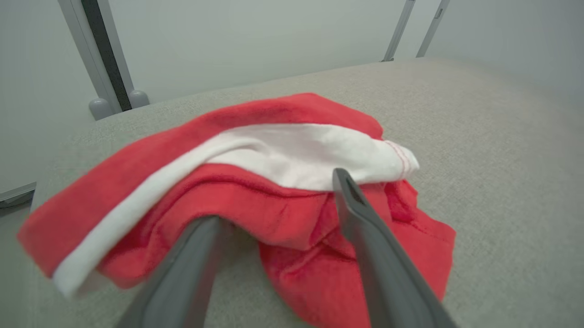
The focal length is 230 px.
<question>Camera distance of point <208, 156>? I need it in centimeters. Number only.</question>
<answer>9.9</answer>
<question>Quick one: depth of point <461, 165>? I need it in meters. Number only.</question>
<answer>0.234</answer>
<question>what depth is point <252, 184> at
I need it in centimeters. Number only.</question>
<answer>9.8</answer>
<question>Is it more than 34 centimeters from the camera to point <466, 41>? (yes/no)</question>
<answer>Yes.</answer>
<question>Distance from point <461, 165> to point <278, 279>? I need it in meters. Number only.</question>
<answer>0.228</answer>
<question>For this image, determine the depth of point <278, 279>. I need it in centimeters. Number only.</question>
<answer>12.7</answer>
